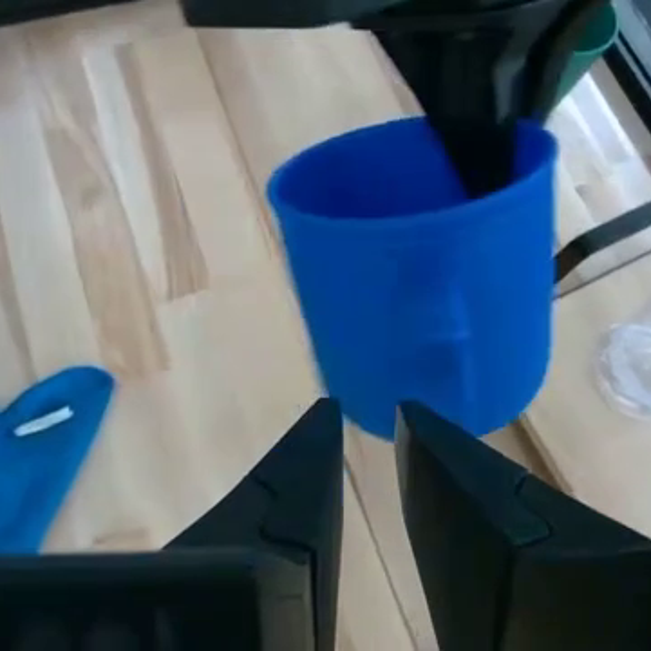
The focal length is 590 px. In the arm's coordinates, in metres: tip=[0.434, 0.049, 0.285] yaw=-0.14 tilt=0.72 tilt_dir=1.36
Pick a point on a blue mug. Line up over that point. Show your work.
Blue mug: at (420, 263)
Spot straight below the gripper: (315, 512)
Offset right in the picture: about 0.014 m
Offset up in the picture: about 0.043 m
Picture right, in the arm's axes = (cos(yaw), sin(yaw)) = (cos(-0.14), sin(-0.14)) = (0.990, -0.140)
Picture up, in the arm's axes = (-sin(yaw), cos(yaw)) = (0.140, 0.990)
Move = offset right * picture right + offset up * picture up = 0.014 * (0.990, -0.140) + 0.043 * (0.140, 0.990) = (0.020, 0.041) m
Target = tip + move = (0.434, 0.049) + (0.020, 0.041) = (0.454, 0.090) m
Distance to move = sqrt(0.020^2 + 0.041^2) = 0.046 m
Lined up to begin with (within 0.02 m)? 0.046 >= 0.02, so no
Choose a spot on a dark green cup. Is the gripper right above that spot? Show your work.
Dark green cup: at (604, 29)
Spot straight below the gripper: (315, 512)
Offset right in the picture: about 0.211 m
Offset up in the picture: about 0.338 m
Picture right, in the arm's axes = (cos(yaw), sin(yaw)) = (cos(-0.14), sin(-0.14)) = (0.990, -0.140)
Picture up, in the arm's axes = (-sin(yaw), cos(yaw)) = (0.140, 0.990)
Move = offset right * picture right + offset up * picture up = 0.211 * (0.990, -0.140) + 0.338 * (0.140, 0.990) = (0.256, 0.305) m
Target = tip + move = (0.434, 0.049) + (0.256, 0.305) = (0.690, 0.354) m
Distance to move = sqrt(0.256^2 + 0.305^2) = 0.398 m
Lined up (within 0.02 m)? 0.398 >= 0.02, so no
